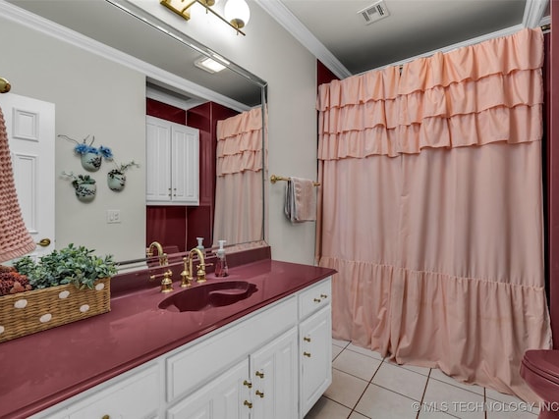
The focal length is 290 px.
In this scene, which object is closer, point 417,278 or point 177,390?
point 177,390

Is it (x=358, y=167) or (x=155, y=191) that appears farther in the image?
(x=358, y=167)

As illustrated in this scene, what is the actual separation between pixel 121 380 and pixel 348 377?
1.61 m

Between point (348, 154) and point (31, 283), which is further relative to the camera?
point (348, 154)

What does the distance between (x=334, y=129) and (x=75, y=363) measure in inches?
87.2

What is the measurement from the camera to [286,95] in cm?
208

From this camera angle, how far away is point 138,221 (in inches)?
48.6

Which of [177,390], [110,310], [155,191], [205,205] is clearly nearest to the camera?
[177,390]

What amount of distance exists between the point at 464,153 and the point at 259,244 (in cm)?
145

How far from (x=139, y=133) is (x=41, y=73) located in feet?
1.17

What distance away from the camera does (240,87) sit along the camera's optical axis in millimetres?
1740

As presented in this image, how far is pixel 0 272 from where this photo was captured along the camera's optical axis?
0.83m

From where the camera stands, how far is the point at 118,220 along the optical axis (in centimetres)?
117

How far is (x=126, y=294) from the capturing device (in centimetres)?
117

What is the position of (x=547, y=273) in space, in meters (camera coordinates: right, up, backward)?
(1.59, -0.38, -1.74)

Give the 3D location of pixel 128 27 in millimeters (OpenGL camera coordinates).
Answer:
(-625, 750, -1192)

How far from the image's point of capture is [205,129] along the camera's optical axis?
1.55 metres

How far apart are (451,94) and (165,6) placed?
176 cm

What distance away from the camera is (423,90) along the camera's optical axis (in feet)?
6.61

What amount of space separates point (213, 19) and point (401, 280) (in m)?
2.04

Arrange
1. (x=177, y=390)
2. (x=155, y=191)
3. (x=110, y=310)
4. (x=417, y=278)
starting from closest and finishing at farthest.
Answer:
(x=177, y=390), (x=110, y=310), (x=155, y=191), (x=417, y=278)

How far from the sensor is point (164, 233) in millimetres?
1344

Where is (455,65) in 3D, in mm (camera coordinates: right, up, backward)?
(1136, 934, -1887)
